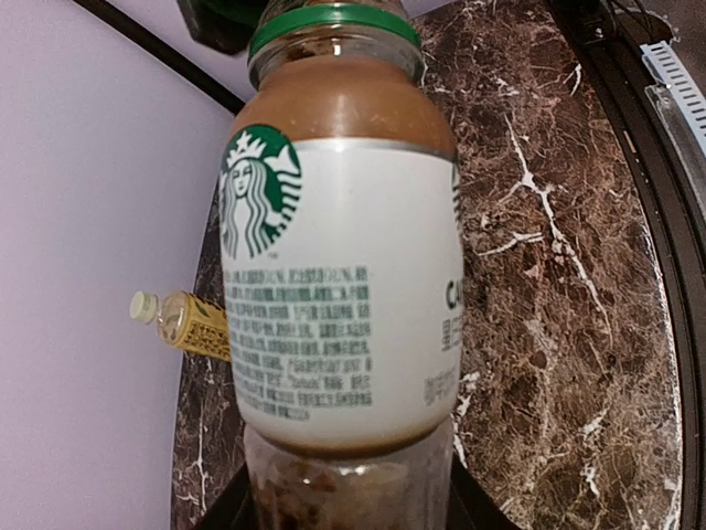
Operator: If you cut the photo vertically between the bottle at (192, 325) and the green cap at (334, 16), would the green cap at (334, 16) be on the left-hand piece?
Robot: No.
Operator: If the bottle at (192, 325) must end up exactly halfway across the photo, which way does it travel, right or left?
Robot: Right.
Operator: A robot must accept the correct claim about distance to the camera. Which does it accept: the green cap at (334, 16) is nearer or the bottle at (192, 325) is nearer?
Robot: The green cap is nearer.
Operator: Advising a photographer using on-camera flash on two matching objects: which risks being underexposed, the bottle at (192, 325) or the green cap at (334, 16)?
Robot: The bottle.
